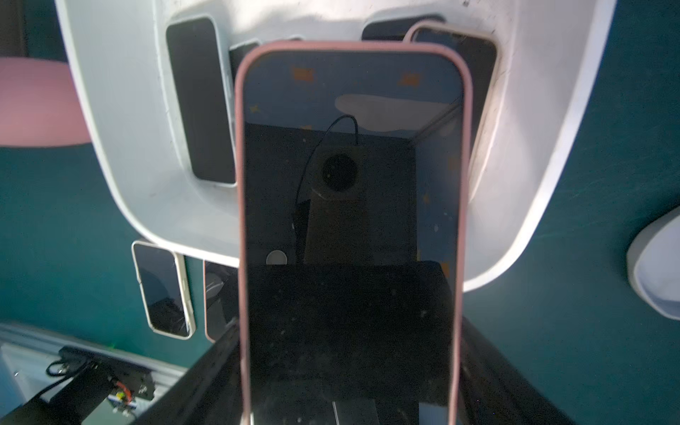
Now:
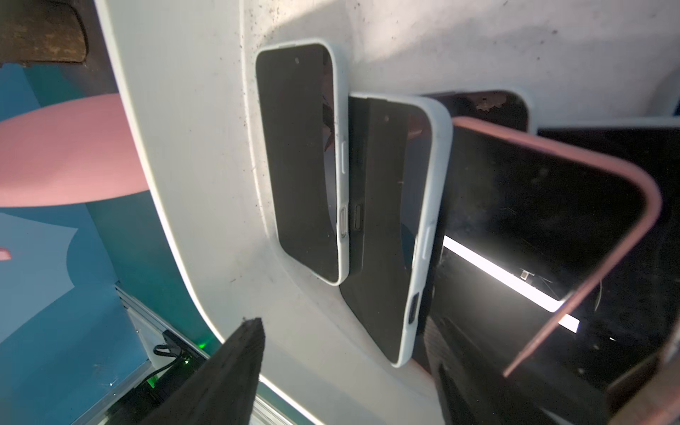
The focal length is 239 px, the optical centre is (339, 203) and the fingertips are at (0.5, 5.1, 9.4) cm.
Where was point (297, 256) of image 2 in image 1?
[205, 177]
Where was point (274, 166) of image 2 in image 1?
[184, 110]
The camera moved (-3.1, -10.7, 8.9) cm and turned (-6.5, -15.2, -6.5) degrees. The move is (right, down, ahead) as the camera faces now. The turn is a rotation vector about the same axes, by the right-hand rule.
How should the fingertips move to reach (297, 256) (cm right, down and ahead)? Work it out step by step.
Same point in image 1: (205, 177)
Lens distortion: small
Corrected for the turn = (205, 177) rotated by (6.5, 15.2, 6.5) degrees = (282, 143)
Disparity in y = 143 - 256 = -113 px
Pixels from centre = 143 - 203 = -60 px
Depth = (focal length * move down - pixels from centre * move ahead) / disparity = (239 * (-10.7) - (-60) * 8.9) / (-113) = (-2557.3 - (-534)) / (-113) = -2023.3 / (-113) = 17.9 cm
Right of the camera: about -3.2 cm
Down from the camera: about 3.7 cm
Offset = (right, down, depth) - fingertips = (-3.2, 3.7, 17.9) - (0.5, 5.1, 9.4) = (-3.7, -1.4, 8.5) cm
Would closing now pinch that exact spot? no
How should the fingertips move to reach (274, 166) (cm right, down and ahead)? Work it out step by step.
Same point in image 1: (184, 110)
Lens distortion: small
Corrected for the turn = (184, 110) rotated by (6.5, 15.2, 6.5) degrees = (269, 78)
Disparity in y = 78 - 166 = -88 px
Pixels from centre = 78 - 203 = -125 px
Depth = (focal length * move down - pixels from centre * move ahead) / disparity = (239 * (-10.7) - (-125) * 8.9) / (-88) = (-2557.3 - (-1112.5)) / (-88) = -1444.8 / (-88) = 16.4 cm
Right of the camera: about -4.5 cm
Down from the camera: about -2.4 cm
Offset = (right, down, depth) - fingertips = (-4.5, -2.4, 16.4) - (0.5, 5.1, 9.4) = (-5.0, -7.5, 7.0) cm
Would closing now pinch that exact spot? no
